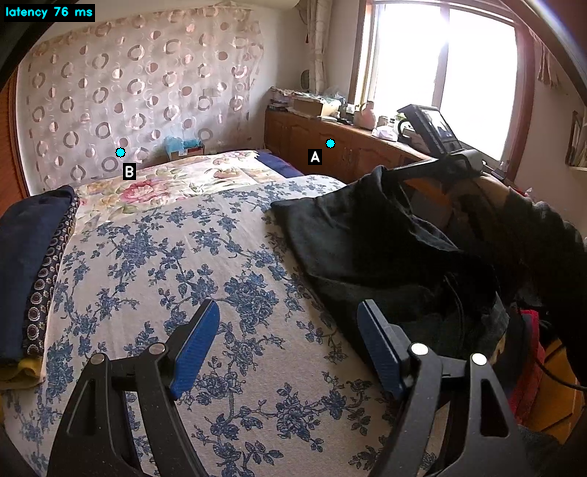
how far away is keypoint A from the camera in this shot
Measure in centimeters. 158.9 cm
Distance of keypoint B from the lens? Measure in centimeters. 140.5 cm
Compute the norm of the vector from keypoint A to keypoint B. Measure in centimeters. 174.4 cm
